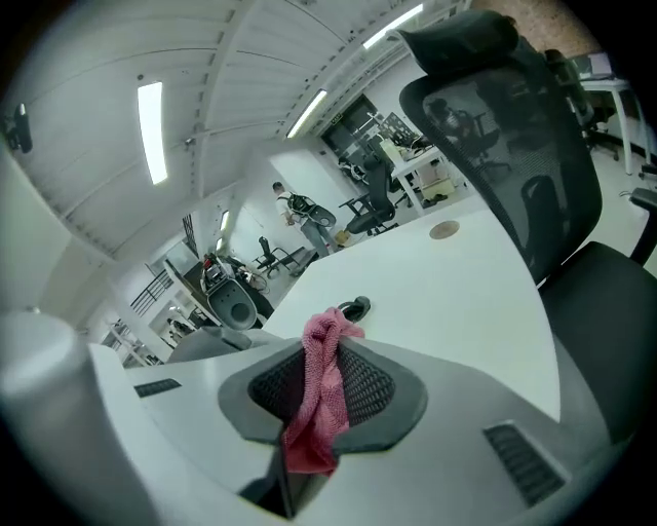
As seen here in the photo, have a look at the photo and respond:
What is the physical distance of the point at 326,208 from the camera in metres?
3.558

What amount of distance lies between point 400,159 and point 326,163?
142.09 inches

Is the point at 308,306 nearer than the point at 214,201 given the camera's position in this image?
Yes

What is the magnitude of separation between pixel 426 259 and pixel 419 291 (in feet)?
0.224

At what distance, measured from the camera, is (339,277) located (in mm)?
408

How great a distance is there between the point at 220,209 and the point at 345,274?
16.995 feet

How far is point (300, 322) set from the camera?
1.191ft

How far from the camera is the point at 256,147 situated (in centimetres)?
274.3

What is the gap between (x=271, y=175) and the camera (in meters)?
3.075

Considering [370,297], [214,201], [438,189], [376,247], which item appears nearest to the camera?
[370,297]

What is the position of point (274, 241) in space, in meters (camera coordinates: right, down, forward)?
(-1.558, -0.559, 4.647)

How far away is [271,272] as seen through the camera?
5045 mm

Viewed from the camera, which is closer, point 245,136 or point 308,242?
point 245,136

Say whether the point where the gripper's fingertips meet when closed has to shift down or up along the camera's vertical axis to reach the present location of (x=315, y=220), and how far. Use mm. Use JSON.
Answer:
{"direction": "up", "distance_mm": 690}

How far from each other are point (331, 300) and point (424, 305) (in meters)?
0.209

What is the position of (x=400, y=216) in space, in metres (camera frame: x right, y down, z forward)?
(1.220, -0.707, 2.315)

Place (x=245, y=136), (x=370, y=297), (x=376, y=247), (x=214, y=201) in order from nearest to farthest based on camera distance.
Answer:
(x=370, y=297) → (x=376, y=247) → (x=245, y=136) → (x=214, y=201)

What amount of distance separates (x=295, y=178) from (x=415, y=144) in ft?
8.952

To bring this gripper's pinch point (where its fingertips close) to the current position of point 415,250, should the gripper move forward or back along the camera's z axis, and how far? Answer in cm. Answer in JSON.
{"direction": "forward", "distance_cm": 16.9}

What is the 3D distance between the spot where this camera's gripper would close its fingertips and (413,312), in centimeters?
14.6

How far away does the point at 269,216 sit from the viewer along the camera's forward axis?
3992 millimetres

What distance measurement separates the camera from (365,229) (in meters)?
1.802

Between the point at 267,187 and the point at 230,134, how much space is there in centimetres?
147.5

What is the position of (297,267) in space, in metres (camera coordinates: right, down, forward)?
(-0.624, 0.169, 3.426)

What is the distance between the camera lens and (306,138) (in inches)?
151.89

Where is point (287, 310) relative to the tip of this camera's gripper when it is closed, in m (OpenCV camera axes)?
(-0.108, 0.104, 0.355)

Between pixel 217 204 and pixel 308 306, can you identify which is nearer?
pixel 308 306
